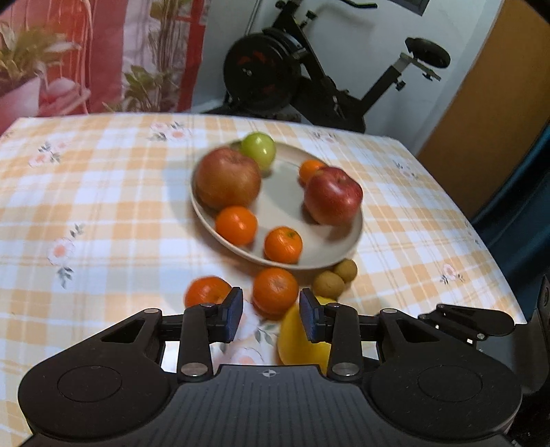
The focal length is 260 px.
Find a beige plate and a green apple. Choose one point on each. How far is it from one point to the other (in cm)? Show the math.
Beige plate: pixel (277, 205), depth ≈ 28.8 cm
Green apple: pixel (258, 146), depth ≈ 28.8 cm
Offset across the image ≈ 7.3 cm
Depth offset = 28.8 − 28.8 = 0.0 cm
Total distance = √(offset across the image² + depth offset²) = √(7.3² + 0.0²) = 7.3 cm
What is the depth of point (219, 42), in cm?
113.6
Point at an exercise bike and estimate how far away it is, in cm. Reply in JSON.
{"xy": [264, 79], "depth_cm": 115.3}
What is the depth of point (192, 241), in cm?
23.4
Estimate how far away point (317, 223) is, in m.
0.289
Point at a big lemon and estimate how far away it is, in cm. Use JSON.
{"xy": [295, 349], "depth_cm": 14.8}
